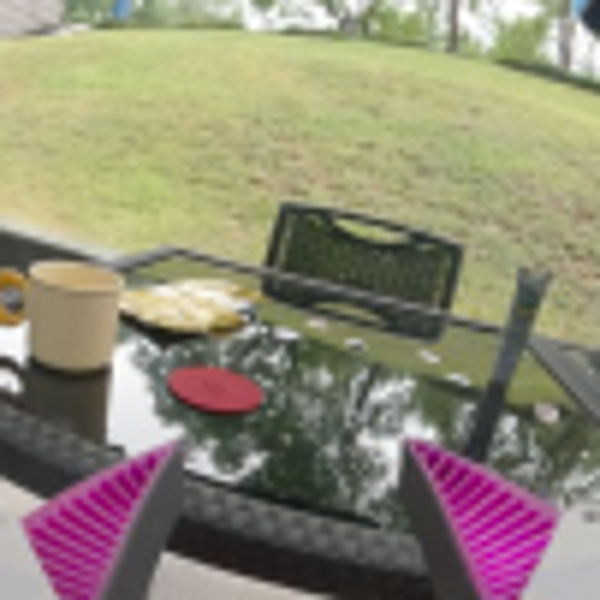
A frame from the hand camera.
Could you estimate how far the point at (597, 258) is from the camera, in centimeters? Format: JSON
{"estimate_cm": 362.6}
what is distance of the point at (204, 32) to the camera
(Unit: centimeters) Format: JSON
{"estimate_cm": 495.8}
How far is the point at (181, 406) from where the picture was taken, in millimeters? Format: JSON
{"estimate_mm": 435}
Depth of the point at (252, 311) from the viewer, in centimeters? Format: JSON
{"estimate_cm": 75.3}
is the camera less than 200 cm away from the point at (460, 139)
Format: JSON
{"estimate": false}
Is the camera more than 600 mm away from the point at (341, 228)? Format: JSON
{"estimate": true}
